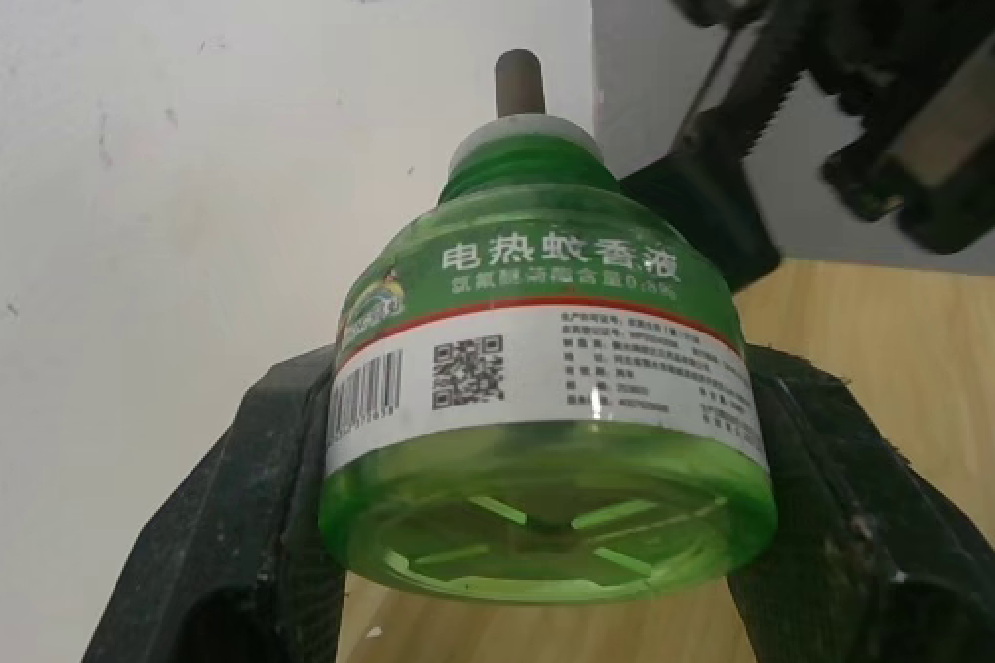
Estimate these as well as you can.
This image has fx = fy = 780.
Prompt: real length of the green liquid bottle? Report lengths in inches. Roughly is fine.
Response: 2 in

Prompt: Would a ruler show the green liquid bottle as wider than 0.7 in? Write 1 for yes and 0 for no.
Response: 1

